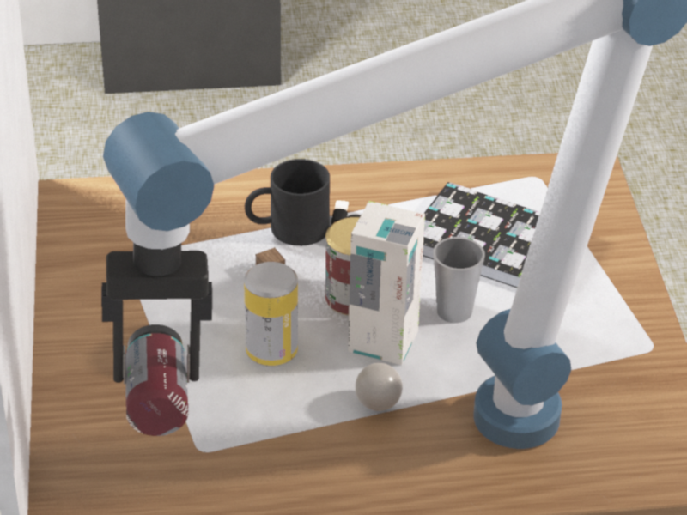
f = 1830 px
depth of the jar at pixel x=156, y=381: 1.84 metres
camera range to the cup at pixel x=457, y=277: 2.28 metres
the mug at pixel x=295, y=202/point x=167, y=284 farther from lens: the mug at pixel x=295, y=202
